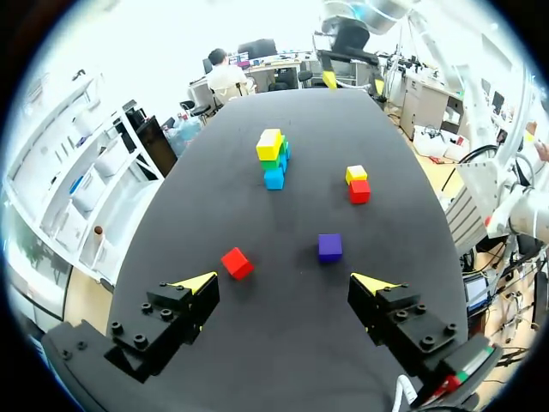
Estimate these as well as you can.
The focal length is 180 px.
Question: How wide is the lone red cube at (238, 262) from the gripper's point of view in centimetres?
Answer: Probably around 4.2 centimetres.

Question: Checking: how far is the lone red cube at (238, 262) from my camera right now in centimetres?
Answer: Close to 23.6 centimetres.

